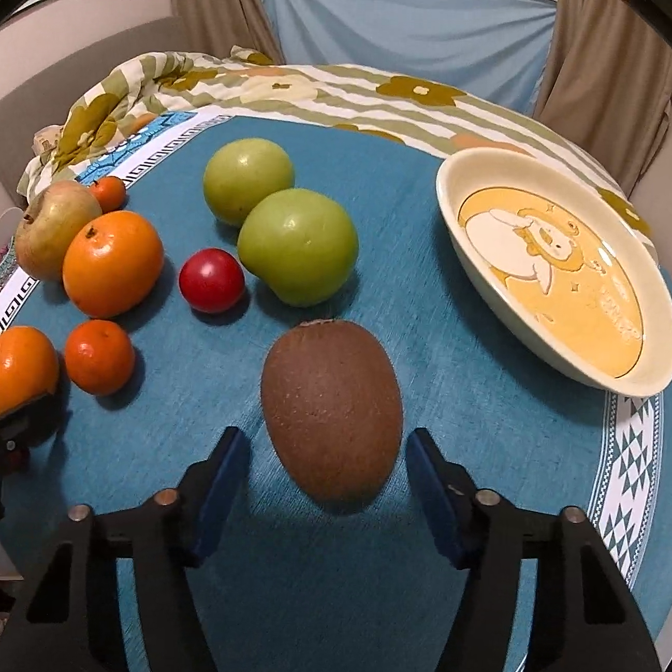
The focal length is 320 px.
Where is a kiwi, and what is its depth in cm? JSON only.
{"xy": [330, 396], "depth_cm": 9.5}
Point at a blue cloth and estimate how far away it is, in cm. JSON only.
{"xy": [307, 589], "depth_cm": 9.8}
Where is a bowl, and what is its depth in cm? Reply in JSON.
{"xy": [555, 262], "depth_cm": 16.3}
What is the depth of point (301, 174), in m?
0.209
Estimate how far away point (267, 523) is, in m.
0.111
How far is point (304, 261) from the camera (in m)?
0.119
